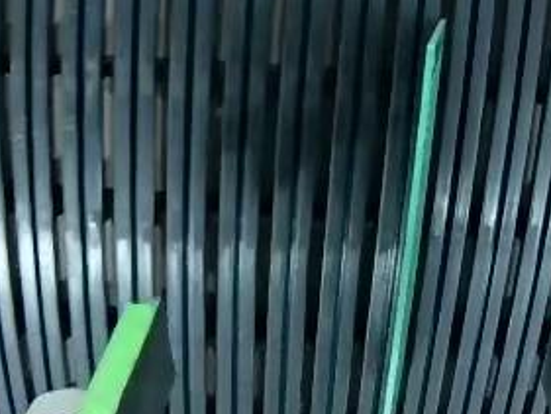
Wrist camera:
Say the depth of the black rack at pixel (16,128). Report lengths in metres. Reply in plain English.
From the lens, the black rack at pixel (16,128) is about 0.201 metres away.
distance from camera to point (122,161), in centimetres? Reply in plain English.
Seen from the camera, point (122,161) lies at a depth of 20.4 centimetres.
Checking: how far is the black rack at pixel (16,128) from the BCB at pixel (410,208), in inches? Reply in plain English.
The black rack at pixel (16,128) and the BCB at pixel (410,208) are 4.7 inches apart.
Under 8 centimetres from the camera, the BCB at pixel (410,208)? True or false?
false
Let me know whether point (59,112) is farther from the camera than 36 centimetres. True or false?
false
